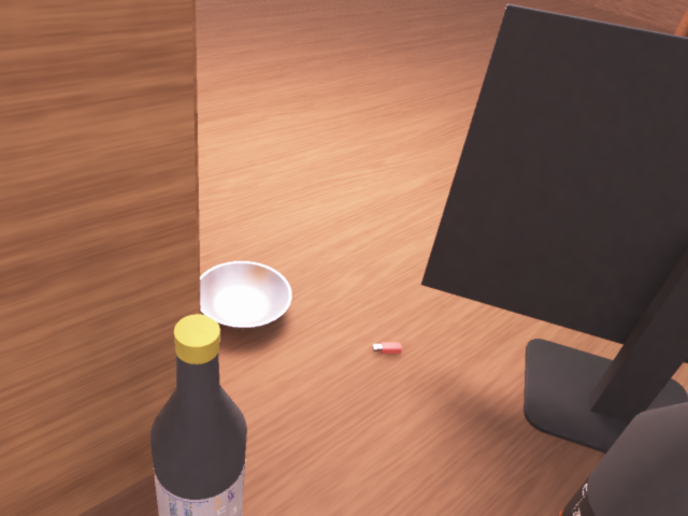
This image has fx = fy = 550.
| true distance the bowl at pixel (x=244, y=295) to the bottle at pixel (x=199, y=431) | 44.3 centimeters |
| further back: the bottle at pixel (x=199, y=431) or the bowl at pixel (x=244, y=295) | the bowl |
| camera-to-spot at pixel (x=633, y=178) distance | 59.3 centimeters |
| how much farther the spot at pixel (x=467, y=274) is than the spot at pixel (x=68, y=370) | 28.3 centimeters |
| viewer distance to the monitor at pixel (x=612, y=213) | 62.0 centimeters |
